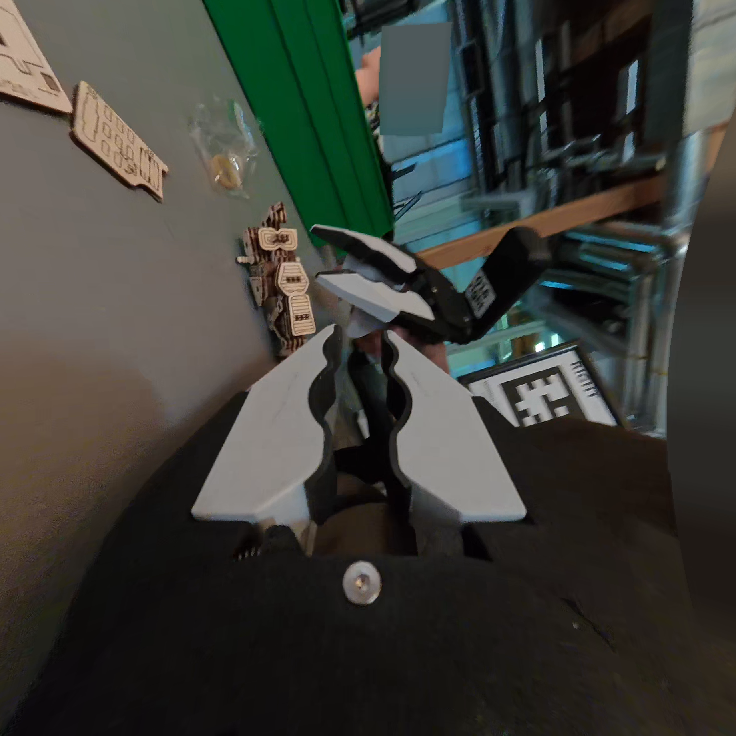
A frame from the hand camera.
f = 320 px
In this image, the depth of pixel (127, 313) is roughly 10.7 cm.
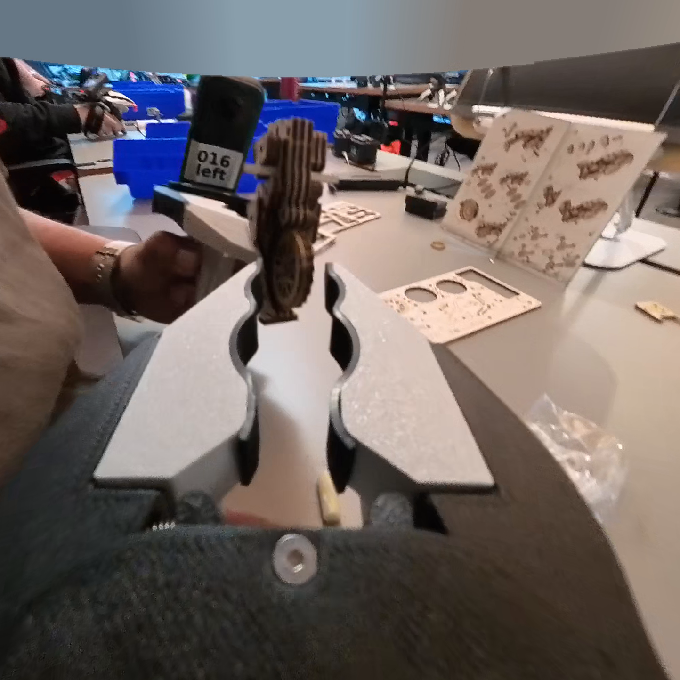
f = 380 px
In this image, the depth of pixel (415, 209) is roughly 60.7 cm.
